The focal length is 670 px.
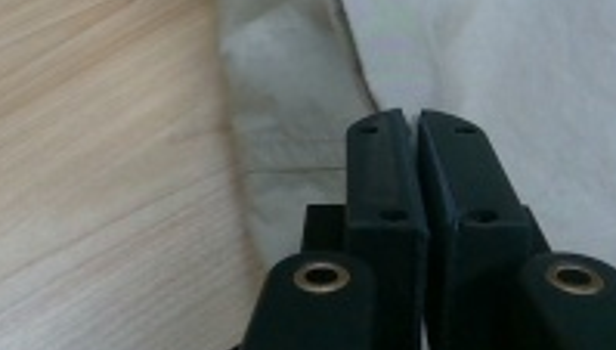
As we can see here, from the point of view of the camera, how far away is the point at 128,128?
0.674 ft

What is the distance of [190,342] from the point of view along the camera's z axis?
178 mm

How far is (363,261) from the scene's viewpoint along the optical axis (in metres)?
0.078

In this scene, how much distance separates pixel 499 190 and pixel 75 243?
136mm

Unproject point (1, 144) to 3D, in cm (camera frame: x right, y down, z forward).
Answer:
(-8.9, -0.9, 19.9)

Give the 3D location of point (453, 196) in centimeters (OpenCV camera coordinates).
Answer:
(1.8, 0.3, 8.1)

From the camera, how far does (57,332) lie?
17.4cm

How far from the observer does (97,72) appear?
0.214 meters

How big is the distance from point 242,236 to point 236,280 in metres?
0.013

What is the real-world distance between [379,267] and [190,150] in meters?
0.135

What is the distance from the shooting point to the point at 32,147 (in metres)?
0.200

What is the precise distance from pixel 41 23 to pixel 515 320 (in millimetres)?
199

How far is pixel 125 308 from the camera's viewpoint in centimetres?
18.0

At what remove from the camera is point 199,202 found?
197mm

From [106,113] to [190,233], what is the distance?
0.048 meters

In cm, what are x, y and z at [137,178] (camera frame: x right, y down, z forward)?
(-4.9, 0.0, 19.8)

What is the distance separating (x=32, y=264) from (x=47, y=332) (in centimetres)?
1.9

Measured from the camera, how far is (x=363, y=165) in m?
0.091
